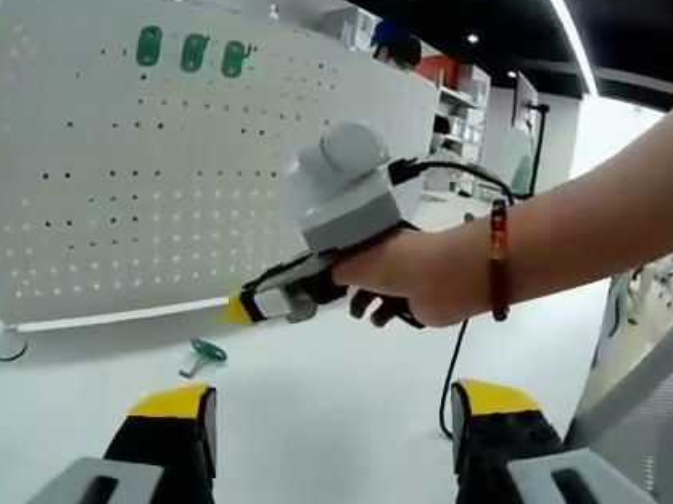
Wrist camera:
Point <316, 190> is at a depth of 21 centimeters.
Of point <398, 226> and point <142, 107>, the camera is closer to point <398, 226>.
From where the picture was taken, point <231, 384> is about 31 centimeters away.
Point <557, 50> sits 339 centimeters from the camera.
